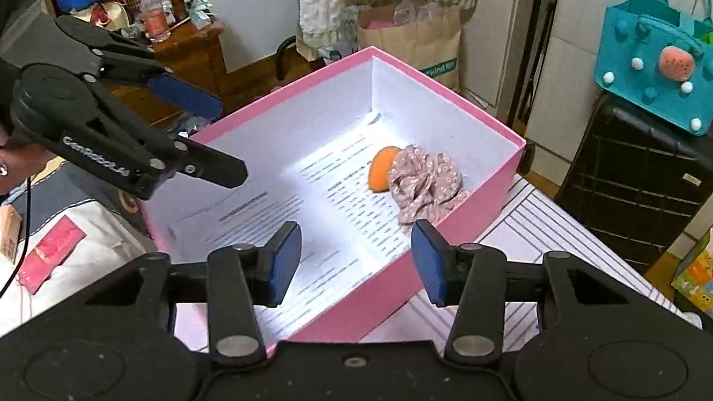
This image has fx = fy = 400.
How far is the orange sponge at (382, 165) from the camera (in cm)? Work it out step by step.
Physical size ≈ 5.1 cm
Opposite edges: (375, 193), (388, 146)
Apparent size = sqrt((388 - 375)^2 + (193 - 146)^2) = 49 px
Distance from the camera = focal length * physical size / apparent size = 400 * 5.1 / 49 = 41.6 cm
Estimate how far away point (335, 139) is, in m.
0.48
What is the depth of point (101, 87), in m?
0.18
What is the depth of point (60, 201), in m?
0.70
